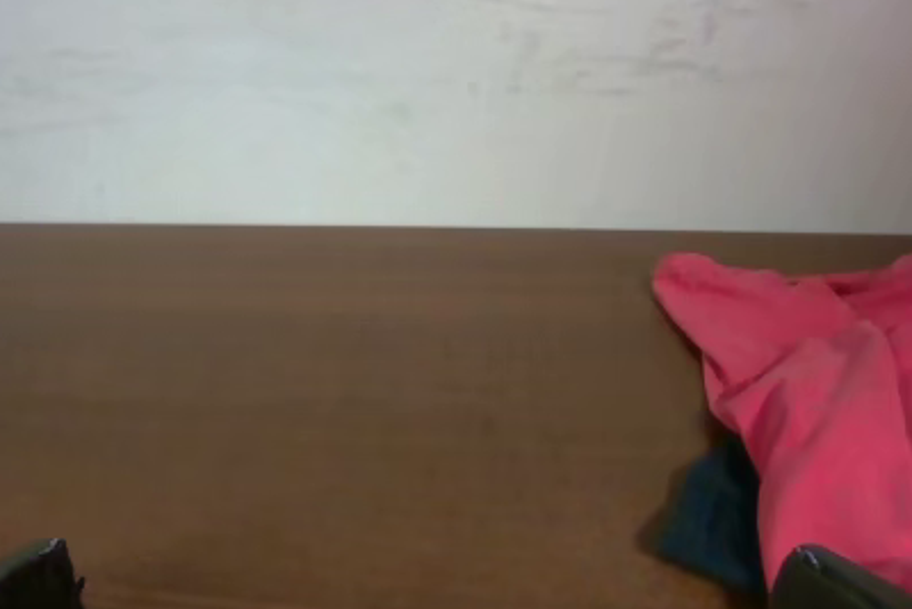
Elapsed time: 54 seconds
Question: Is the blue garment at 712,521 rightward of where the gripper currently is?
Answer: yes

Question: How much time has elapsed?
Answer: 54 seconds

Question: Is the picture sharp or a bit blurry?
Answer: It is somewhat soft and blurry, without much fine detail.

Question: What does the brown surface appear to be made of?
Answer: It appears to be wood or a wood-look material.

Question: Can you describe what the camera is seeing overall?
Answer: A brown wooden-looking surface sits in front of a pale, marked wall or panel. On the right is a crumpled pinkish-red cloth with a piece of dark blue fabric partly under it. Dark gripper tips show at the bottom corners.

